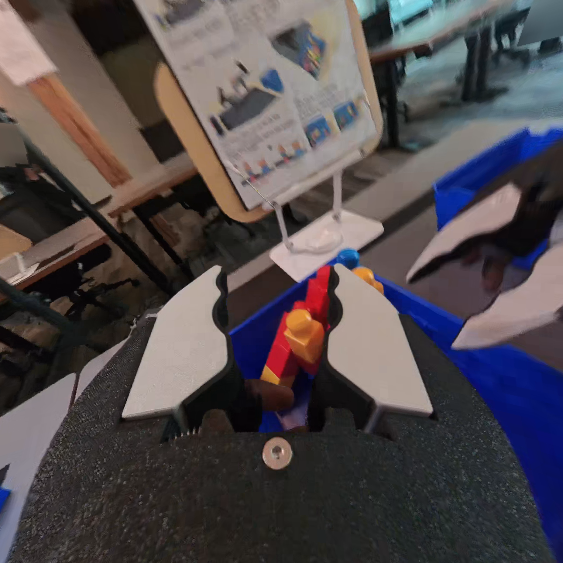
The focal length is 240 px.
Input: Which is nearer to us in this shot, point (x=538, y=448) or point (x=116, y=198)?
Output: point (x=538, y=448)
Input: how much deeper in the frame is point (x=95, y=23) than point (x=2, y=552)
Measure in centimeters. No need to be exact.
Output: 427 cm
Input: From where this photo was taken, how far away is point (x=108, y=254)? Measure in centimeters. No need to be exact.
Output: 148 cm
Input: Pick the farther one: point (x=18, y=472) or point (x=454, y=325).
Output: point (x=18, y=472)
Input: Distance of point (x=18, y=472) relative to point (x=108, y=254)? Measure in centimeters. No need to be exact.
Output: 136 cm
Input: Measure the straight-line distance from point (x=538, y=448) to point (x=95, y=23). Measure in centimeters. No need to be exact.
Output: 759 cm
